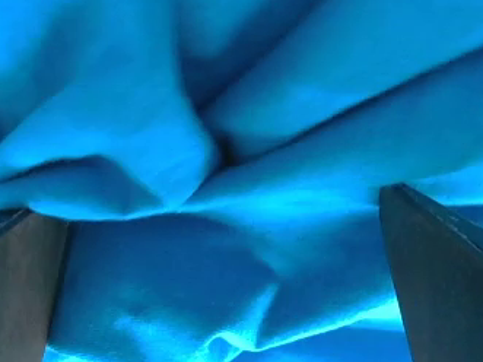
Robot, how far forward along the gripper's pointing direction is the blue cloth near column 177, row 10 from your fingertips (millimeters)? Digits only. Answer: 5
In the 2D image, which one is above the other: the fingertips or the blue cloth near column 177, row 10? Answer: the blue cloth near column 177, row 10
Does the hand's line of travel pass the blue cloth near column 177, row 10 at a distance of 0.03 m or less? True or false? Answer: false
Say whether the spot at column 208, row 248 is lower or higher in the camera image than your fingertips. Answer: lower
